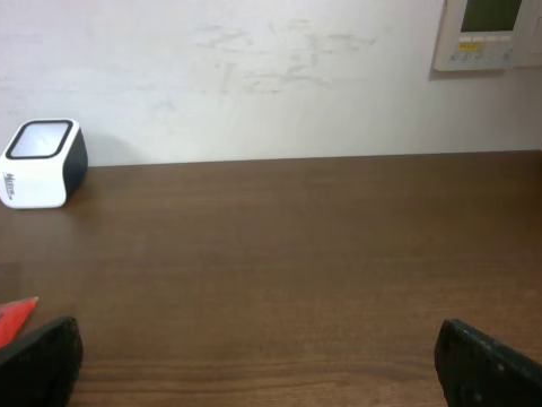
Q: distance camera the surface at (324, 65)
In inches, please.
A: About 22.7in.
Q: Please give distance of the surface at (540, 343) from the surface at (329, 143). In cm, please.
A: 41.9cm or so.
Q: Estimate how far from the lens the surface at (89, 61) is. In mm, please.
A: It's about 534mm away.
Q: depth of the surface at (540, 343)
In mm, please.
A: About 309mm from the camera.
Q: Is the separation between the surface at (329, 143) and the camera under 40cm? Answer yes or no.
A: No.
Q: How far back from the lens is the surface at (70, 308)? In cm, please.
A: Roughly 33.0cm.
